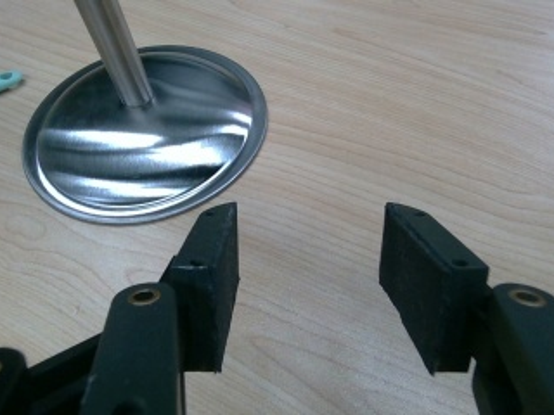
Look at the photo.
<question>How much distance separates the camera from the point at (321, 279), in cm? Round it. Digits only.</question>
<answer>18</answer>
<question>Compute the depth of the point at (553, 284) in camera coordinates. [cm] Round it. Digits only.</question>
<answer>17</answer>
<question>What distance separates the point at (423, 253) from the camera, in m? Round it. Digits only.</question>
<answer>0.08</answer>
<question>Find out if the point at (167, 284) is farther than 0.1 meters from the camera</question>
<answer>No.</answer>
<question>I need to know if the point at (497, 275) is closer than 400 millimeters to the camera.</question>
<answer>Yes.</answer>
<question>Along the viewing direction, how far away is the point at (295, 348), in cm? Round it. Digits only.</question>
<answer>16</answer>
